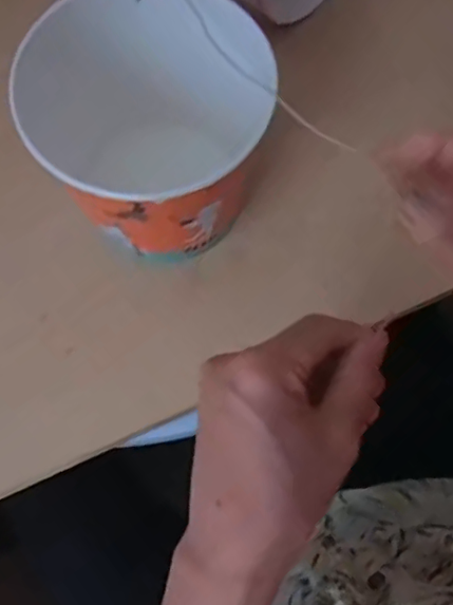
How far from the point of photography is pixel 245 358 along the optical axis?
26.0 centimetres

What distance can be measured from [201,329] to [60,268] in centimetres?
12.0

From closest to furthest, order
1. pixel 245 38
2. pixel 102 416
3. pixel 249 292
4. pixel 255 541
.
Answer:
1. pixel 255 541
2. pixel 245 38
3. pixel 102 416
4. pixel 249 292

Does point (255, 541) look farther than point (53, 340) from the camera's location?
No

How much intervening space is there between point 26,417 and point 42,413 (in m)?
0.012

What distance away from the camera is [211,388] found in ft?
0.857

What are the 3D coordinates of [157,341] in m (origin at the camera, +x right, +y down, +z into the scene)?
(-0.053, 0.031, 0.459)

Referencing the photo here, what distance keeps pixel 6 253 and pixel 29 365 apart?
90mm

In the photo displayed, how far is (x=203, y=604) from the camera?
0.772 feet

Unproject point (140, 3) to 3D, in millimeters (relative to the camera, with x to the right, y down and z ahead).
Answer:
(-56, -197, 397)

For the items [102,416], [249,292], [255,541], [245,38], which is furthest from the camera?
[249,292]

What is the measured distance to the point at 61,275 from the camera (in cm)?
46.5

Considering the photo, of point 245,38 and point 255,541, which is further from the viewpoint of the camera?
point 245,38

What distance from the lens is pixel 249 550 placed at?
0.774 ft

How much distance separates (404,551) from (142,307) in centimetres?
25.4

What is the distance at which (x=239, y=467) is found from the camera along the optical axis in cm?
24.5

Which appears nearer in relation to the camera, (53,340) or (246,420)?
(246,420)

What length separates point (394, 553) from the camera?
1.185ft

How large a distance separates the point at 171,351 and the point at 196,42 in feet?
0.723

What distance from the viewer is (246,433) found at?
245 millimetres

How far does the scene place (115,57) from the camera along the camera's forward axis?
0.397m

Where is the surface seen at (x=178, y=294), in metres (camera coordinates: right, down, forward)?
(-0.038, -0.007, 0.467)
